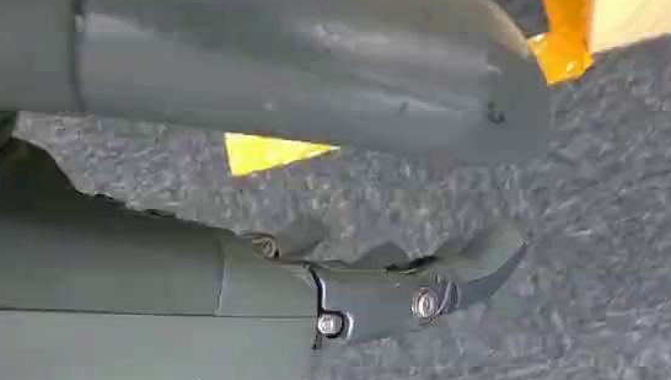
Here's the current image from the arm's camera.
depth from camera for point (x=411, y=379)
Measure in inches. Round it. 25
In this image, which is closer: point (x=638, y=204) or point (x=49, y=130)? point (x=638, y=204)
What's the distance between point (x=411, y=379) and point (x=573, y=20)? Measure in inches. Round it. 18
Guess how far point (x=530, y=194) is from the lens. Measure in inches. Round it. 23
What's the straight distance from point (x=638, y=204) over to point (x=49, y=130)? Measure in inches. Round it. 33
